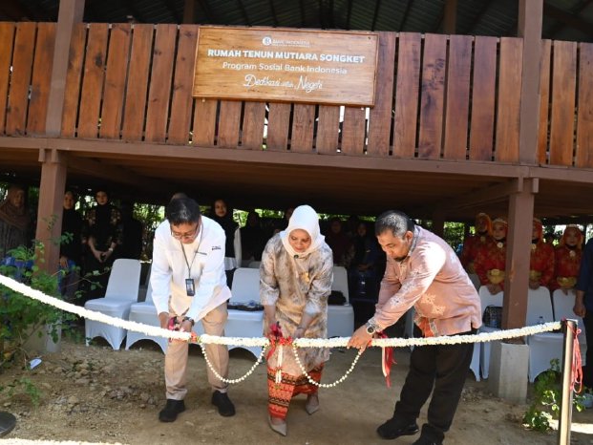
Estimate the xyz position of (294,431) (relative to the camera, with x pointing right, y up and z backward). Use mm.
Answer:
(-13, -1550, -3387)

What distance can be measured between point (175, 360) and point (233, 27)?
3185 mm

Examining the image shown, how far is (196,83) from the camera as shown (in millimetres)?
4567

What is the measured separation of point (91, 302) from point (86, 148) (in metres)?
1.82

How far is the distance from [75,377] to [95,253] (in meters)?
2.44

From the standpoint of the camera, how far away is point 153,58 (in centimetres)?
466

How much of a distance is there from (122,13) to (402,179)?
6033 mm

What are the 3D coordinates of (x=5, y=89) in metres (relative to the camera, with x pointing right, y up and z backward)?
(-3.03, 1.39, -4.79)

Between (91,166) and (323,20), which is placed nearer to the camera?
(91,166)

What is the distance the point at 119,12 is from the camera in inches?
315

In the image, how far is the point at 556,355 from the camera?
15.9ft

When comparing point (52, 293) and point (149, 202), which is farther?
point (149, 202)

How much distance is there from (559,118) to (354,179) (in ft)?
7.00

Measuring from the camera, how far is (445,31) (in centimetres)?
606

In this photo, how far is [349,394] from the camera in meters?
4.24

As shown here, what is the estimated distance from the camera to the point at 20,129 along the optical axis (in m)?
4.73

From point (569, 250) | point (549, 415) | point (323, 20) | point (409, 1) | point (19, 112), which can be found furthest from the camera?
point (323, 20)

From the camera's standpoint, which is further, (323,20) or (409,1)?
(323,20)

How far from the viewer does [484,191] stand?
17.3ft

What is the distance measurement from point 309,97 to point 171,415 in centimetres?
305

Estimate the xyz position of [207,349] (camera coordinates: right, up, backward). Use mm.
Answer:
(-690, -984, -3556)

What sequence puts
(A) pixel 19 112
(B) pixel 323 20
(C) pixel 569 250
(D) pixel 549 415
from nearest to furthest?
1. (D) pixel 549 415
2. (A) pixel 19 112
3. (C) pixel 569 250
4. (B) pixel 323 20

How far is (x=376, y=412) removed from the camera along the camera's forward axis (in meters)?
3.88
